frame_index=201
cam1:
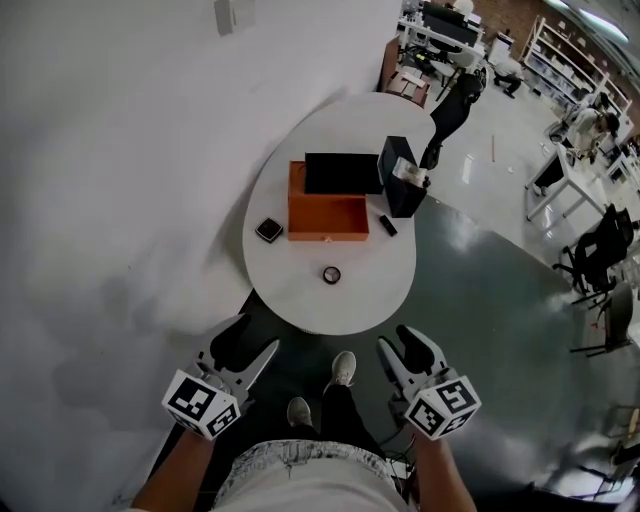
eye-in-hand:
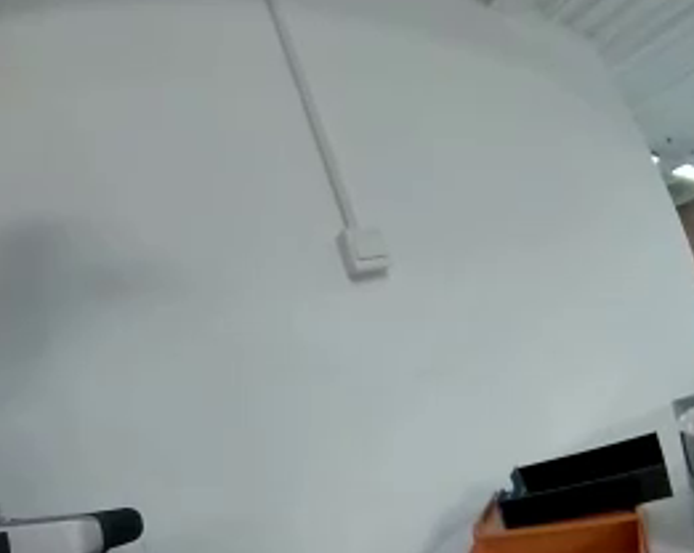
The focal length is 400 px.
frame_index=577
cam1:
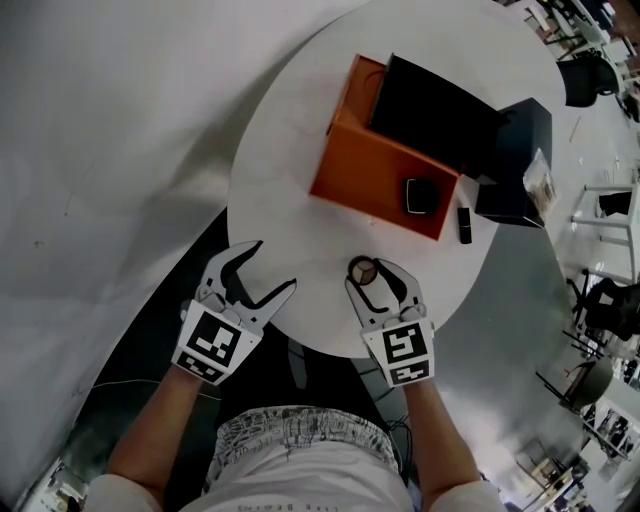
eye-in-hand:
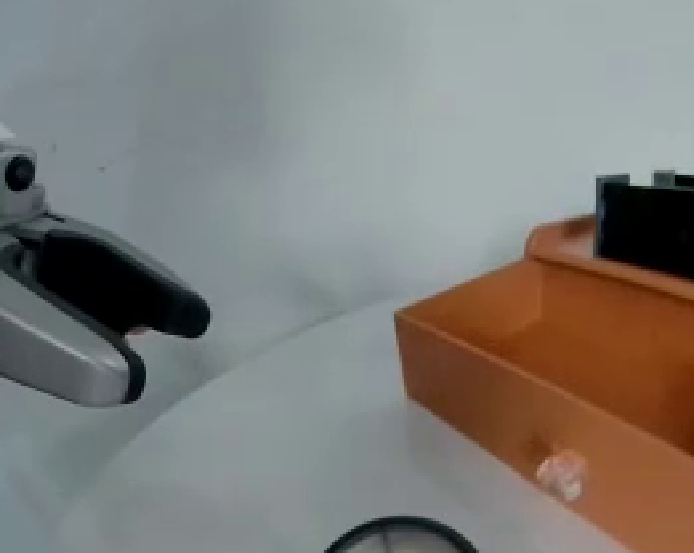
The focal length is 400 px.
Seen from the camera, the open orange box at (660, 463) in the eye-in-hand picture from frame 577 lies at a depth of 9.5 centimetres.
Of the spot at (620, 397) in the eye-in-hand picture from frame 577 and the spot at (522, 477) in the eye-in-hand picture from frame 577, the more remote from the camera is the spot at (620, 397) in the eye-in-hand picture from frame 577.
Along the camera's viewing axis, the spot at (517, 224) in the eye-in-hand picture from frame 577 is 45.3 centimetres out.
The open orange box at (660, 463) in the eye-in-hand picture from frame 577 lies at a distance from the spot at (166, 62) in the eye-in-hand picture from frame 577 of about 49.6 centimetres.
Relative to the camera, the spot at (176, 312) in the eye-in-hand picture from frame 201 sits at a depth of 62.8 centimetres.
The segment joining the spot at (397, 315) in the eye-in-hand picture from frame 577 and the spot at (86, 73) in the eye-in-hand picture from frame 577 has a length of 42.4 centimetres.
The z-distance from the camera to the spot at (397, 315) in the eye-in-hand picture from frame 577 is 21.7 centimetres.
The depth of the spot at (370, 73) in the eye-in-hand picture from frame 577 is 40.4 centimetres.
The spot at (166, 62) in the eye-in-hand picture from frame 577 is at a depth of 39.3 centimetres.
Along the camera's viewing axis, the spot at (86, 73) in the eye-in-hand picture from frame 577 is 38.9 centimetres out.
